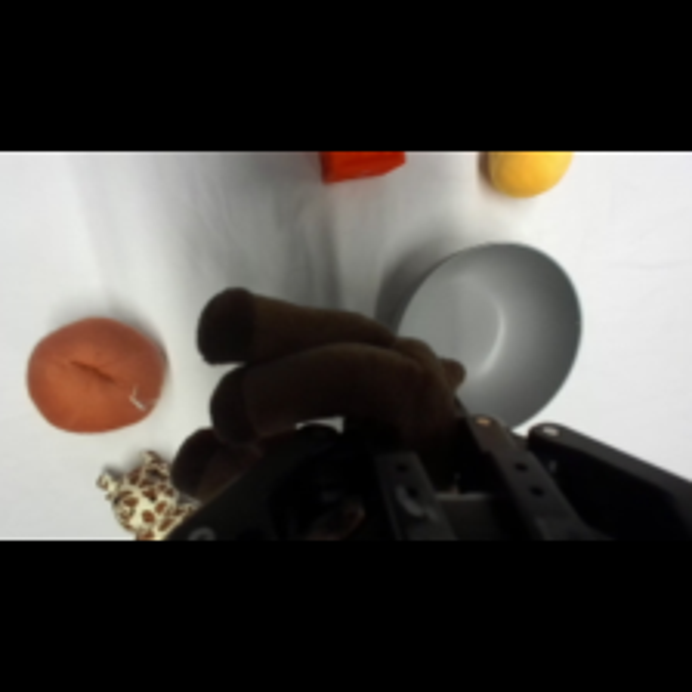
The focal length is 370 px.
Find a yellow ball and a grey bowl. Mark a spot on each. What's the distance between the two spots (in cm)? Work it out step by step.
Yellow ball: at (514, 174), depth ~ 30.7 cm
Grey bowl: at (508, 313), depth ~ 37.7 cm
Difference across the image ~ 11.1 cm
Depth difference = 37.7 - 30.7 = 7.0 cm
Straight-line distance = sqrt(difference across the image**2 + depth difference**2) = sqrt(11.1**2 + 7.0**2) = 13.1 cm
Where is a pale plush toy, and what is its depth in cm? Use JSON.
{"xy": [146, 502], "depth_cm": 34.6}
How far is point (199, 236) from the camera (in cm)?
31.6
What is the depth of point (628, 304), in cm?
41.5
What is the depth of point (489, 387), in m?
0.394
